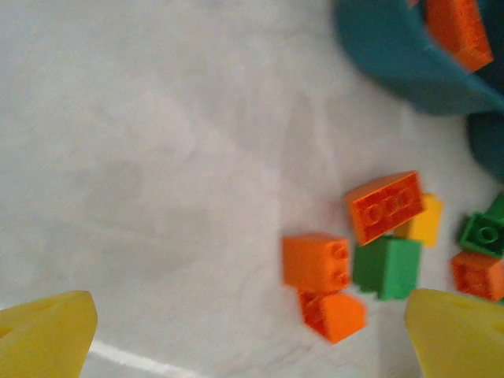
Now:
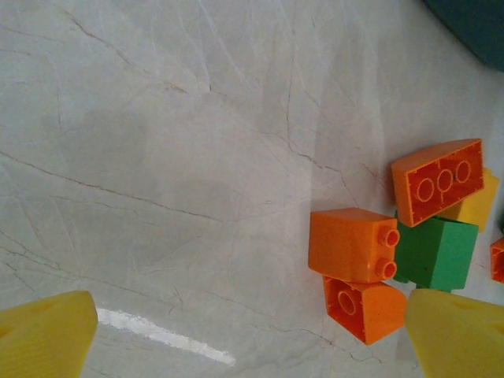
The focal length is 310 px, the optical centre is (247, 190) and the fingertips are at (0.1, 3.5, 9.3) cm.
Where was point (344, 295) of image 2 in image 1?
[313, 305]
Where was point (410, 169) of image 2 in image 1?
[358, 198]
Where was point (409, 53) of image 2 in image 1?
[351, 108]
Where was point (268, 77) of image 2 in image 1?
[239, 135]
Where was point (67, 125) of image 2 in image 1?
[79, 174]
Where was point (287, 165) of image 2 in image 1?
[259, 201]
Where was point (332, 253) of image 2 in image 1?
[299, 270]
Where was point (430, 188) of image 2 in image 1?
[377, 213]
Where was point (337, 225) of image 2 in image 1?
[301, 246]
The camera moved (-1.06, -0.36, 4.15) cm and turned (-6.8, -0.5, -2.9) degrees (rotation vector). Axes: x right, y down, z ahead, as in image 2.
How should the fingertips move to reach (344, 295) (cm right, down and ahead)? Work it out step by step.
In image 1: (313, 305)
Lens distortion: small
Corrected for the turn = (313, 305) rotated by (6.8, 0.5, 2.9) degrees = (309, 268)
Shift in x = 309 - 344 = -35 px
Pixels from centre = 309 - 247 = 62 px
Depth = (focal length × move right - pixels from centre × move ahead) / shift = (310 × (-1.06) - 62 × 4.15) / (-35) = (-328.6 - 257.3) / (-35) = -585.9 / (-35) = 16.7 cm
Right of the camera = (x - centre x) × depth / focal length = (344 - 247) × 16.7 / 310 = 5.2 cm
Down from the camera = (y - centre y) × depth / focal length = (295 - 190) × 16.7 / 310 = 5.7 cm
Offset = (right, down, depth) - fingertips = (5.2, 5.7, 16.7) - (0.1, 3.5, 9.3) = (5.1, 2.2, 7.4) cm
If I closed now, would that point be between the fingertips? no
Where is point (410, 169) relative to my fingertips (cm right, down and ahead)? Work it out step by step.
In image 1: (358, 198)
Lens distortion: small
Corrected for the turn = (358, 198) rotated by (6.8, 0.5, 2.9) degrees = (362, 167)
Shift in x = 362 - 410 = -48 px
Pixels from centre = 362 - 247 = 115 px
Depth = (focal length × move right - pixels from centre × move ahead) / shift = (310 × (-1.06) - 115 × 4.15) / (-48) = (-328.6 - 477.25) / (-48) = -805.85 / (-48) = 16.8 cm
Right of the camera = (x - centre x) × depth / focal length = (410 - 247) × 16.8 / 310 = 8.8 cm
Down from the camera = (y - centre y) × depth / focal length = (169 - 190) × 16.8 / 310 = -1.1 cm
Offset = (right, down, depth) - fingertips = (8.8, -1.1, 16.8) - (0.1, 3.5, 9.3) = (8.7, -4.6, 7.5) cm
If I closed now, would that point be between the fingertips? no
